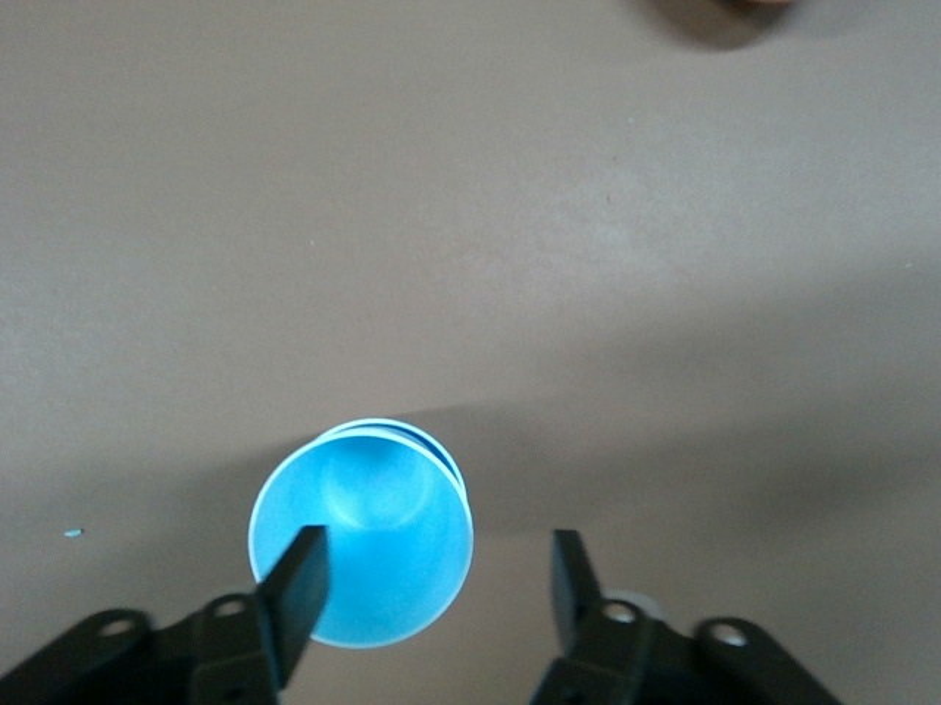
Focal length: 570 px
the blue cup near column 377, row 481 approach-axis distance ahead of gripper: 13.2 centimeters
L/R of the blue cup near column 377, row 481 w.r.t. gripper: Left
